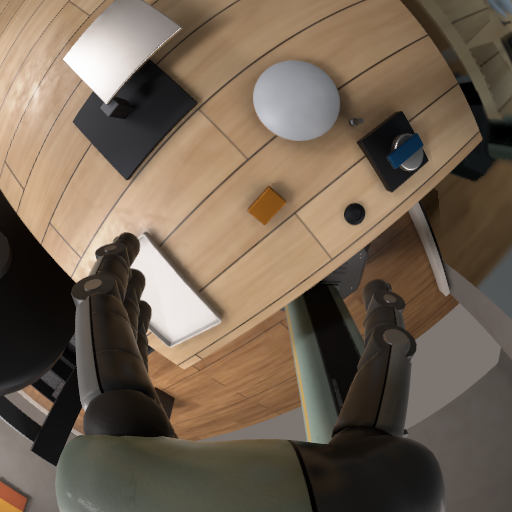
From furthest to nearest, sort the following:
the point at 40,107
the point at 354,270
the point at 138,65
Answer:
the point at 354,270 → the point at 40,107 → the point at 138,65

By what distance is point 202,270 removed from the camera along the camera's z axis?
0.370m

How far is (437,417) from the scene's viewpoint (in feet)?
7.514

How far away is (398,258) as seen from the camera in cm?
120.6

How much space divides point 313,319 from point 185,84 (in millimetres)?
722

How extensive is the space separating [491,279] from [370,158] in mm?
779

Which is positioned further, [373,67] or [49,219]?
[49,219]

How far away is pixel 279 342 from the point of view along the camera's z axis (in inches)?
57.19

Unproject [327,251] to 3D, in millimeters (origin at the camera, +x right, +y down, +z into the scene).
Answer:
(112, -7, 358)

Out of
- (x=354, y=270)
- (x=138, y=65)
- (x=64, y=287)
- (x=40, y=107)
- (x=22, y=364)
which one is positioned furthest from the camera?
(x=354, y=270)

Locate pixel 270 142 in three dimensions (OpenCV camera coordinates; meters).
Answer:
(0.019, -0.151, 0.290)

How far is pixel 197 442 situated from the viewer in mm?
32

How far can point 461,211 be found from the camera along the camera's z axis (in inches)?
21.97

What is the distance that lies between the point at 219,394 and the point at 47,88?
2.092 metres

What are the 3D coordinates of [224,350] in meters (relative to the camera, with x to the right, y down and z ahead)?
(-0.210, 0.630, 1.481)

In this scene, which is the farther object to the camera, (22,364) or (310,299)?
(310,299)

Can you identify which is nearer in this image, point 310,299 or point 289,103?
point 289,103

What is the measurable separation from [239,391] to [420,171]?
75.33 inches

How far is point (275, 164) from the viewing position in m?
0.303

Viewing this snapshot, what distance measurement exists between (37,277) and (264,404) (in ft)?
6.366

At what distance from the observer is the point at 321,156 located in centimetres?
29.7

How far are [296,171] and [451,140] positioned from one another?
293 mm

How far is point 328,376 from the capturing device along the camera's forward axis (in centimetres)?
53.1
